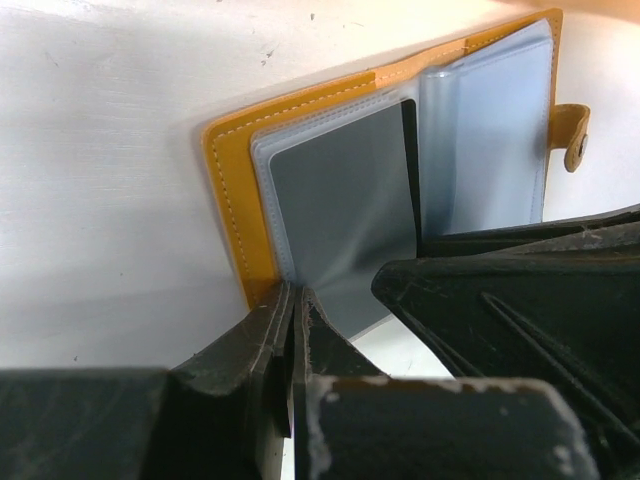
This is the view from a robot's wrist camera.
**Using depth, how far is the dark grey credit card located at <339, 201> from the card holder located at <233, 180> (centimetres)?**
3.9 cm.

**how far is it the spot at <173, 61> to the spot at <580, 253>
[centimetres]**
12.0 cm.

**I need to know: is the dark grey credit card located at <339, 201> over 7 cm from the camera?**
Yes.

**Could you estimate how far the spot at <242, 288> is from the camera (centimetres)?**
14.3 cm.

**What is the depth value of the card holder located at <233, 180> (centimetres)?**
12.7 cm.

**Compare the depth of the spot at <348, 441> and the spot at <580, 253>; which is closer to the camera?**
The spot at <348, 441>.

